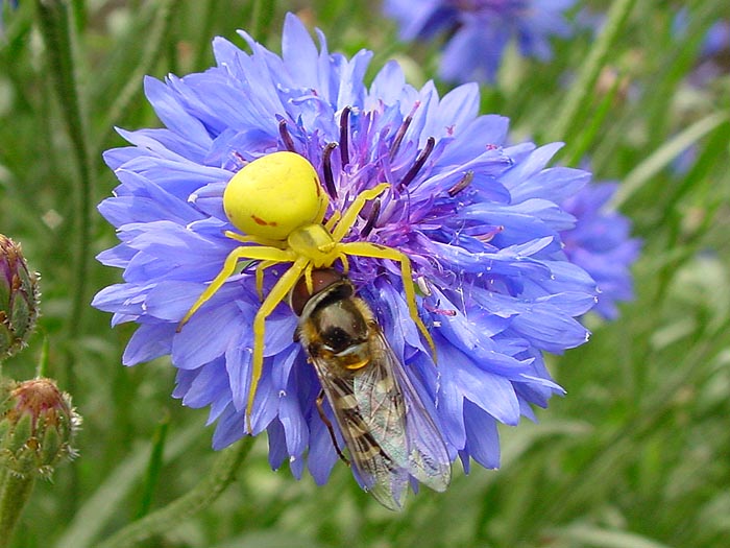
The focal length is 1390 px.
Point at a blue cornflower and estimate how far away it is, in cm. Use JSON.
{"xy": [422, 215], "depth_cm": 10.5}
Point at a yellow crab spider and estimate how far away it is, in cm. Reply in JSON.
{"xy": [292, 239], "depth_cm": 9.9}
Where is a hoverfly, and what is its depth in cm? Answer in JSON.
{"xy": [367, 391], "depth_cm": 9.5}
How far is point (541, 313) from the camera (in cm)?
9.9
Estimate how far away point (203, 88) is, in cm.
10.2
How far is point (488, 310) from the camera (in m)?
0.10
